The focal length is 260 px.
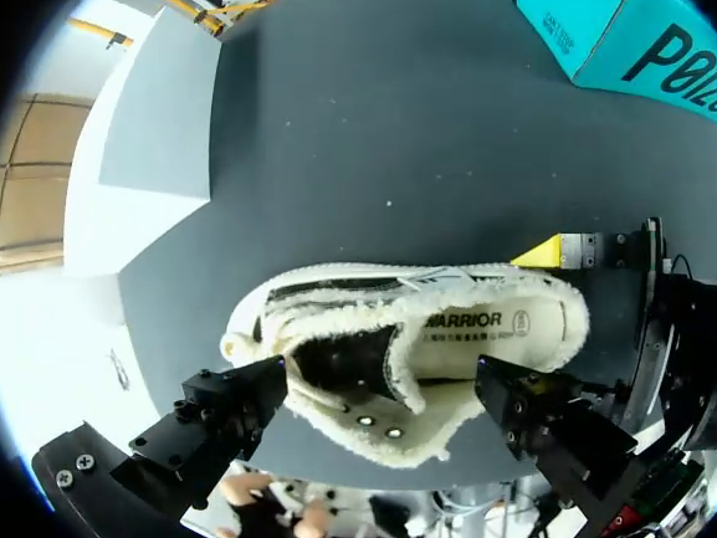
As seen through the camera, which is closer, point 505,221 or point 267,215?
point 505,221

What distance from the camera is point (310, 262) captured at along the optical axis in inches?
8.54

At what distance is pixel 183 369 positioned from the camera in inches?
12.02

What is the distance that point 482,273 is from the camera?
0.444 ft

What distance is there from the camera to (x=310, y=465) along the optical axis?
0.243 meters

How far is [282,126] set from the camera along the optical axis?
0.220 m

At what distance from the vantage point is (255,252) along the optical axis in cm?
23.6

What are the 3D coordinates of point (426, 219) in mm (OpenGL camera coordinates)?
(49, 36, -184)

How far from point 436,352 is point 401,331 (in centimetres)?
6.3

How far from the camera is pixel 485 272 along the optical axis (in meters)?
0.136

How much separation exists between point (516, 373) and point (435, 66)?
235 millimetres

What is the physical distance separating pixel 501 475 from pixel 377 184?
0.300 m

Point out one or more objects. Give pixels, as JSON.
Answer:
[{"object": "shoe", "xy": [410, 337]}]

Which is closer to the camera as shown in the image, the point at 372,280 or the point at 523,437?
the point at 523,437

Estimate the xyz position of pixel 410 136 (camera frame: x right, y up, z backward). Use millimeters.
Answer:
(39, 104, -183)

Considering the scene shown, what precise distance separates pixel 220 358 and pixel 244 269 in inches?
4.71

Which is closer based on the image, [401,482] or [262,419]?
[262,419]

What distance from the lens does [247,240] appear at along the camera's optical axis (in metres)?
0.238
